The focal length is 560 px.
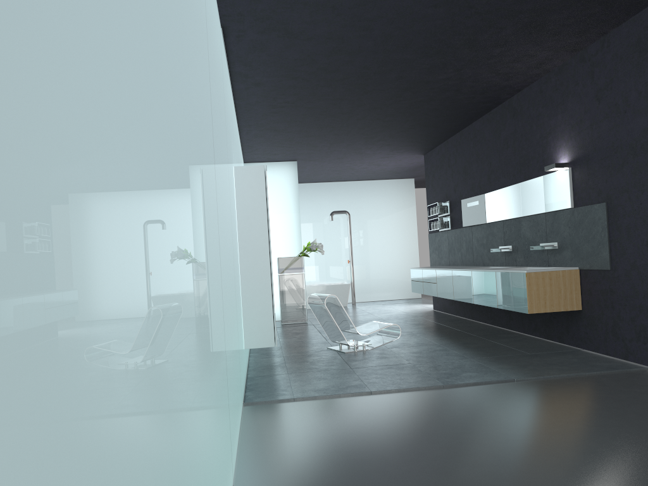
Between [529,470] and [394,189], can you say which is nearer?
[529,470]

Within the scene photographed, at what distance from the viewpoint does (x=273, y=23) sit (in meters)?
5.66

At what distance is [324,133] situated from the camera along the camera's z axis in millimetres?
10729

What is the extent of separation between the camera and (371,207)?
1747 cm

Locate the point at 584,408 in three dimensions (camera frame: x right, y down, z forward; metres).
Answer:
(2.22, 1.31, 4.78)

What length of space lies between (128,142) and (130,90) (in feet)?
0.41

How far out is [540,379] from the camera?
19.5 feet

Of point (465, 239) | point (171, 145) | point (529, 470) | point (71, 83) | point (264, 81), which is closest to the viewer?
point (71, 83)

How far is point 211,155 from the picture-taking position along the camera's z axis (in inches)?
131

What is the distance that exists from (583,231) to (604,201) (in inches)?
21.7

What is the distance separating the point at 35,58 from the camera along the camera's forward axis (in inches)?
26.5

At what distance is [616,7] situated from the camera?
5777 mm

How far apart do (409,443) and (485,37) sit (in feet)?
15.1

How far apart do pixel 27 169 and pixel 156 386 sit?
77cm

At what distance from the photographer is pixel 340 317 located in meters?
8.47

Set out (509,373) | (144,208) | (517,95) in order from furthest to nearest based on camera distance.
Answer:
1. (517,95)
2. (509,373)
3. (144,208)

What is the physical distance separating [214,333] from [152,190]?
1579 millimetres

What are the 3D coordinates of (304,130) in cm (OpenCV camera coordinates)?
(-36, -230, 1037)

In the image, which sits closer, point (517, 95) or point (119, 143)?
point (119, 143)

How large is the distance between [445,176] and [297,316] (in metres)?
4.49

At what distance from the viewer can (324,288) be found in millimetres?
16081

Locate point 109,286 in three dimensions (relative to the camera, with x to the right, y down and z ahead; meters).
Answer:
(-0.36, 0.05, 0.94)
